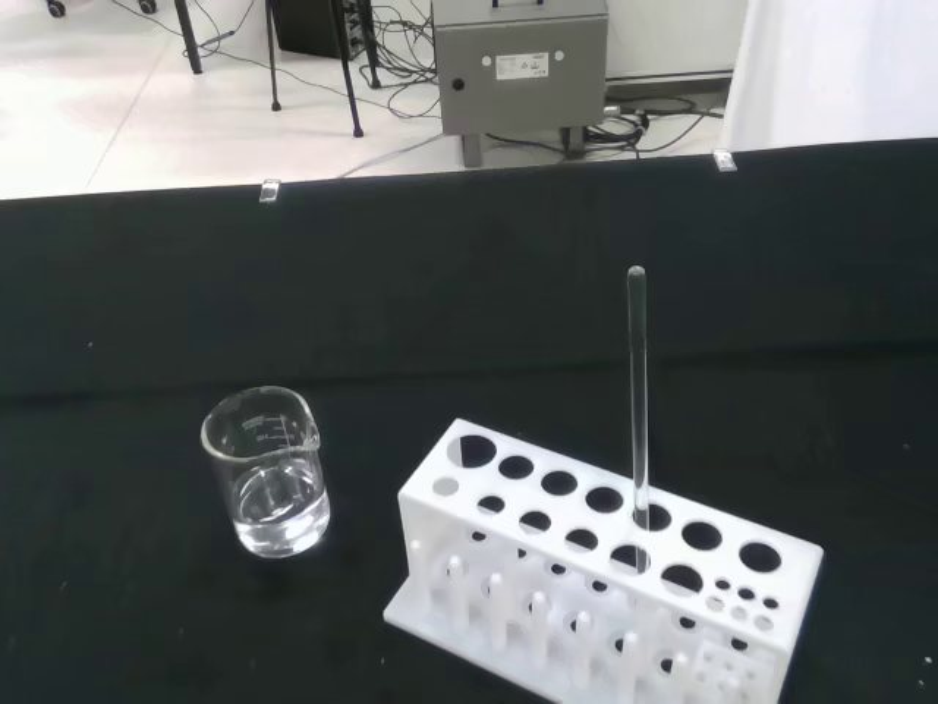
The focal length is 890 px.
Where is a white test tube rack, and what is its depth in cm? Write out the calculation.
Pixel: (610, 580)
Edges: (402, 523), (791, 659)
Size in the image = sqrt((791 - 402)^2 + (659 - 523)^2) = 412 px
Actual size: about 22.9 cm
Depth = focal length * actual size / size in the image = 890 * 22.9 / 412 = 49.5 cm
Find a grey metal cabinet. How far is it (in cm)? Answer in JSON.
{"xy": [523, 60], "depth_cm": 236.7}
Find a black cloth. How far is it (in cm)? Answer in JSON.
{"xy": [440, 307], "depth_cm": 81.5}
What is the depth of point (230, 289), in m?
0.851
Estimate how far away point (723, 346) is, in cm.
75.4
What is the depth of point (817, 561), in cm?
47.1
